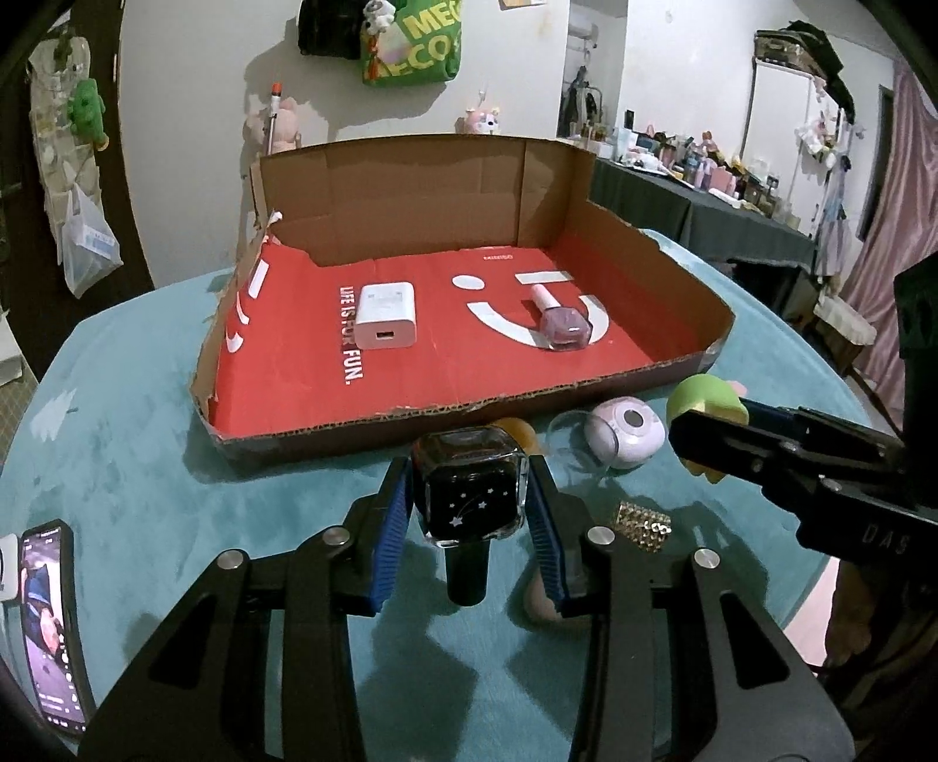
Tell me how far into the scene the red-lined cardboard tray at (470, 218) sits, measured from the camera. 38.1cm from the camera.
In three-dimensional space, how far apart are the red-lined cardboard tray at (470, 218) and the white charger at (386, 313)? roughly 19.2cm
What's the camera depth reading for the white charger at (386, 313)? The depth is 25.5cm.
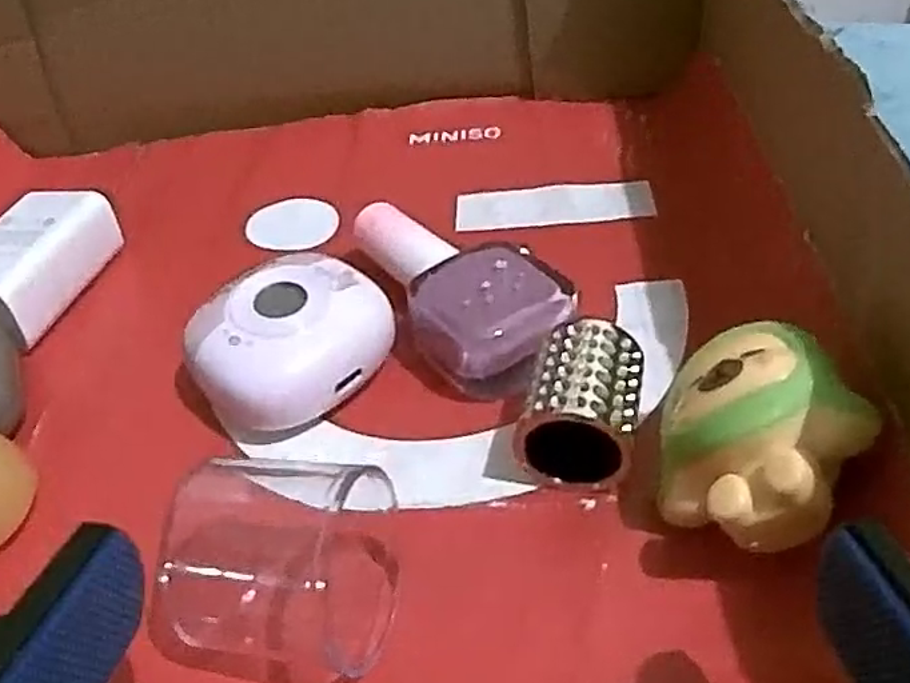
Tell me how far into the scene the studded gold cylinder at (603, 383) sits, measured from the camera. 16.8cm from the camera.
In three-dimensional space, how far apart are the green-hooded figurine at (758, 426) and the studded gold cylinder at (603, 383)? roughly 3.7cm
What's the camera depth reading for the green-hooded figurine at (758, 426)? The depth is 14.1cm.
